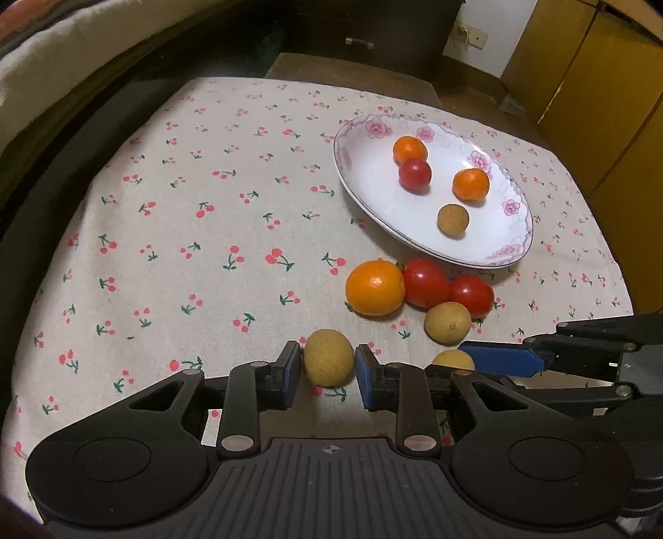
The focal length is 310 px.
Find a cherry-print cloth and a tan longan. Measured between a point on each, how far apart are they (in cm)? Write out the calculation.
Cherry-print cloth: pixel (187, 232), depth ≈ 19.7 cm
Tan longan: pixel (328, 363), depth ≈ 14.9 cm
Difference in the image plane ≈ 12.3 cm
Depth difference = 19.7 - 14.9 = 4.8 cm
Distance = sqrt(difference in the image plane^2 + depth difference^2) = sqrt(12.3^2 + 4.8^2) = 13.2 cm
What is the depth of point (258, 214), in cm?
21.6
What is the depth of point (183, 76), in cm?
31.5
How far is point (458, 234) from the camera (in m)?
0.228
